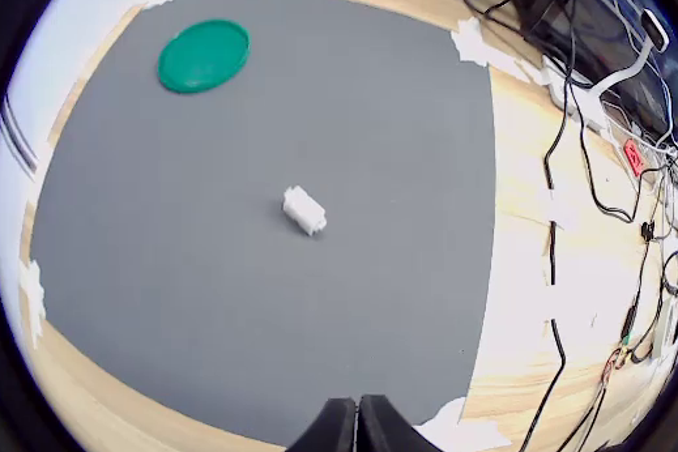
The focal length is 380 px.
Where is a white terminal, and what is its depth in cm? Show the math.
Location: (306, 212)
Edges: (285, 192), (323, 231)
Apparent span = √((323 − 285)² + (231 − 192)²) = 54 px
Real span ≈ 3.2 cm
Distance = focal length × real span ÷ apparent span = 380 × 3.2 ÷ 54 = 22.5 cm
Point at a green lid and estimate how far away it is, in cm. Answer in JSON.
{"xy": [203, 56], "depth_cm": 25.9}
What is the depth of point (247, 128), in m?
0.246
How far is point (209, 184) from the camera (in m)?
0.227
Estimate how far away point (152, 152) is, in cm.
22.5
